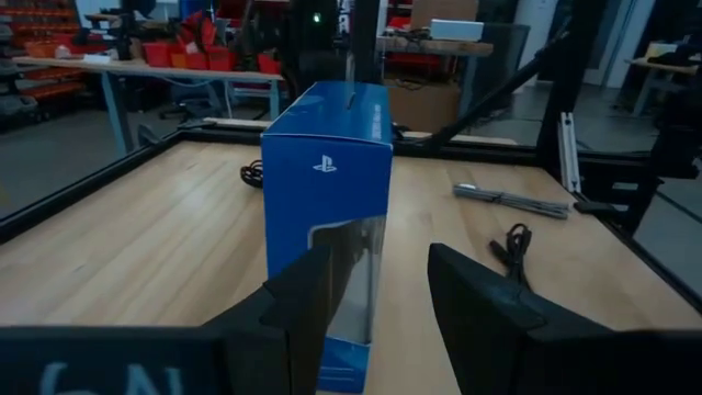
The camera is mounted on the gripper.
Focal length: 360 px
(1) How far apart are pixel <91, 85> and pixel <500, 63> in real space, point to point?
(a) 247 centimeters
(b) 466 centimeters
(c) 130 centimeters
(d) 882 centimeters
Solution: (b)
(2) Which of these is closer to the viewer: pixel <500, 31> or pixel <173, 159>?
(a) pixel <500, 31>
(b) pixel <173, 159>
Solution: (b)
(3) Give me the depth of pixel <134, 354>.
(a) 7 centimeters
(b) 3 centimeters
(c) 15 centimeters
(d) 31 centimeters
Solution: (b)
(4) i need the depth for pixel <357, 302>
(a) 23 centimeters
(b) 50 centimeters
Solution: (a)
(5) Is the distance from the camera to pixel <91, 85> smaller than the distance from the camera to pixel <500, 63>?
(a) No
(b) Yes
Solution: (a)
